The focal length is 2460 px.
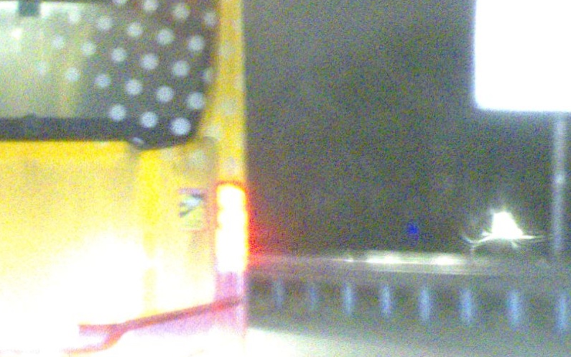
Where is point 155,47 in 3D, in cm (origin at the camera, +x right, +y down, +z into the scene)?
(-71, -71, 1352)

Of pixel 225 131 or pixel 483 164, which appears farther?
pixel 483 164

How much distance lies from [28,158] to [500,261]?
12.9 metres

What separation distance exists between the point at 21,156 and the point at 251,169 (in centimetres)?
126

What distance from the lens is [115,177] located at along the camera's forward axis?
13475 millimetres

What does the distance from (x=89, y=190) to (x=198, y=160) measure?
62 cm

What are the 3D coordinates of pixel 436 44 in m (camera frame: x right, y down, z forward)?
(1.57, -1.39, 25.61)

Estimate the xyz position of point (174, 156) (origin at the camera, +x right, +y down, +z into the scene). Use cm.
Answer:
(-61, -12, 1352)

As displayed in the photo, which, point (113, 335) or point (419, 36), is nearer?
point (113, 335)

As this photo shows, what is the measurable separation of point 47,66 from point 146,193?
2.86 ft

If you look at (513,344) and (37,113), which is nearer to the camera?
(37,113)

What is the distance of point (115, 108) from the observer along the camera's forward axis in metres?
13.5

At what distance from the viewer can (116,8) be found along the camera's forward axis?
13.5 meters

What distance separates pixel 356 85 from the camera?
25.7 metres

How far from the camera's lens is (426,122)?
25.8 m

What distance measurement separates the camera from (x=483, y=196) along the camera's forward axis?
2555 cm

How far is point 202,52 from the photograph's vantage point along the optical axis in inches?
534

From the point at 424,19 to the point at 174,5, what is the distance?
1248cm

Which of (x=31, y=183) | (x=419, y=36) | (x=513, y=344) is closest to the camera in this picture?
(x=31, y=183)

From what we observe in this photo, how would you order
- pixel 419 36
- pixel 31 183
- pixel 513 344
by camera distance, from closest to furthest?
1. pixel 31 183
2. pixel 513 344
3. pixel 419 36

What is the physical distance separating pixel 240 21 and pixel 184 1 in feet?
1.11

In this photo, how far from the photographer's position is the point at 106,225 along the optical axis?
1343 cm

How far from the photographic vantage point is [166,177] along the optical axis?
1352 centimetres
